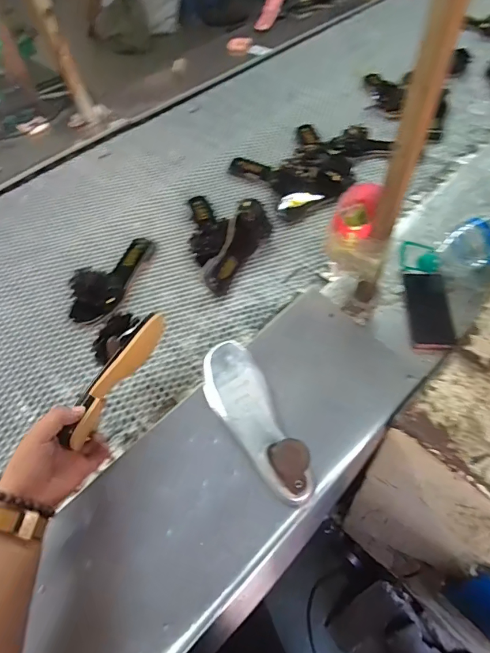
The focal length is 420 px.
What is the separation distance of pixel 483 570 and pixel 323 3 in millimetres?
1899

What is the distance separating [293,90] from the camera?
4.439 feet

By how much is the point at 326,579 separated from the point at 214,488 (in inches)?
29.05

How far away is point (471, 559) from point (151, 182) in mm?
1041

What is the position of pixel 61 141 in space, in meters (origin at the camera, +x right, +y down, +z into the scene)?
(-0.532, -0.535, 1.212)

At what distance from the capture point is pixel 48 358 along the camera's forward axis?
2.594 feet

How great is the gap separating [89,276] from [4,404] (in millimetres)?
275

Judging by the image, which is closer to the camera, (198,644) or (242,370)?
(198,644)

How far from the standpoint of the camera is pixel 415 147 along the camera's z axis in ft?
1.693

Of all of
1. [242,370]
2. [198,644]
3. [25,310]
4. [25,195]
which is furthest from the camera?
[25,195]

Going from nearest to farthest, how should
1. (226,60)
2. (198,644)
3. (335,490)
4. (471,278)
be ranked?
(198,644) → (335,490) → (471,278) → (226,60)

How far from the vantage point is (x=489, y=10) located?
1501 mm

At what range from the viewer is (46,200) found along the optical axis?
3.463 feet

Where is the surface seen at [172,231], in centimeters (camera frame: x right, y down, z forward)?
(-16.8, -21.8, 96.2)

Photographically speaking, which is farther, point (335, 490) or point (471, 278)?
point (471, 278)

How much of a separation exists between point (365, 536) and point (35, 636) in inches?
31.40

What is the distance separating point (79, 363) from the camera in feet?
2.535

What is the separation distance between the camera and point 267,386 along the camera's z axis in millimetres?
648

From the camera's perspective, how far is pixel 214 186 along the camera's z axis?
1.038 metres

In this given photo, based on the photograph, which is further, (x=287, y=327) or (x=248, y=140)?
(x=248, y=140)

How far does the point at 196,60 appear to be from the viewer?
152.4 cm

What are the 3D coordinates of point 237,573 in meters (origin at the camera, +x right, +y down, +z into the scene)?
(-0.010, 0.316, 0.534)

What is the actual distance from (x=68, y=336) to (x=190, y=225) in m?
0.368
